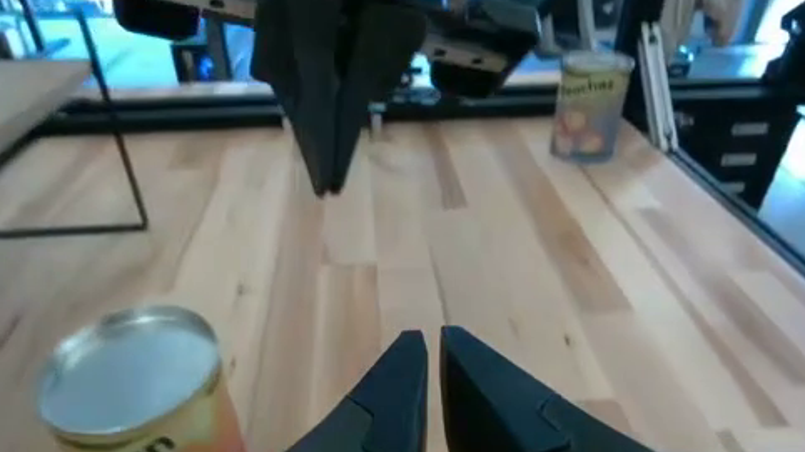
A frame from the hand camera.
Can the hand, opened 2 cm, get around the can at 595,82?
nope
Give the true size of the can at 595,82 along its longest axis. (in centimeters)
10.6 cm
